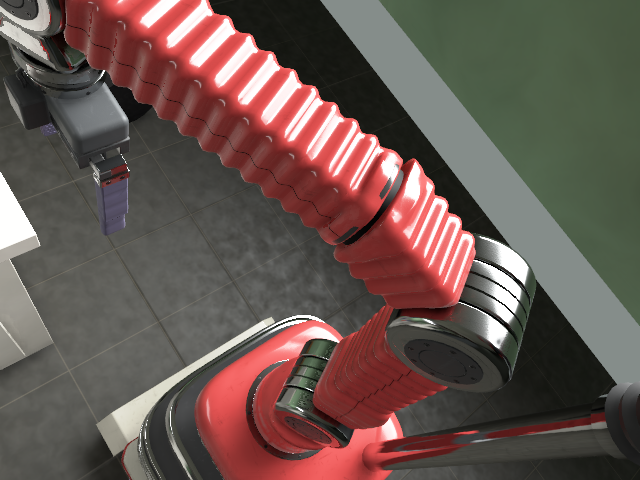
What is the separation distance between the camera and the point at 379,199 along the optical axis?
1.159 feet

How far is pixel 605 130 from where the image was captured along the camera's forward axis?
2173 millimetres

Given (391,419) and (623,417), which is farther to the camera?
(391,419)

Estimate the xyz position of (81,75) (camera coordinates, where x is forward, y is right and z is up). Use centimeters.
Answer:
(39.8, -18.2, 12.6)

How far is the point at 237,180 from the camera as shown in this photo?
6.836ft

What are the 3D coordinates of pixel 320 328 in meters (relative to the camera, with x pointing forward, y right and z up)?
(1.039, 0.001, -0.176)

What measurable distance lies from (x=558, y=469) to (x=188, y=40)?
2.195m

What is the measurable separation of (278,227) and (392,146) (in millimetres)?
728

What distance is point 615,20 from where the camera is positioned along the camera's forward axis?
1.966m

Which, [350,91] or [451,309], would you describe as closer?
[451,309]

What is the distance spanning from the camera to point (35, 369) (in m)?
1.588

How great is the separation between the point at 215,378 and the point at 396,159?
0.697m

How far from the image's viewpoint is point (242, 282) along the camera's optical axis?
1.913m

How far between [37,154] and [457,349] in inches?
74.25

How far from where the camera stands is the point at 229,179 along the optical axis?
2074 mm

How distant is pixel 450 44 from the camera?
258.5cm

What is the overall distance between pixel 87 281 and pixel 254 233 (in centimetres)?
61.1

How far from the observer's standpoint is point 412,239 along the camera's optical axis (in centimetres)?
36.4

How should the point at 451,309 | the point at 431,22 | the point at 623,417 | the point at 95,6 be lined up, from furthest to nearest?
the point at 431,22 > the point at 623,417 > the point at 451,309 > the point at 95,6

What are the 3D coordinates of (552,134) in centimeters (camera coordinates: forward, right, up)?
(236.7, 105.4, 47.8)

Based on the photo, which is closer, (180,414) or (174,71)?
(174,71)

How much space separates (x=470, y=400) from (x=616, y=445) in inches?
65.13

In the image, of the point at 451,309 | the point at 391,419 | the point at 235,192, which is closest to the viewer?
the point at 451,309
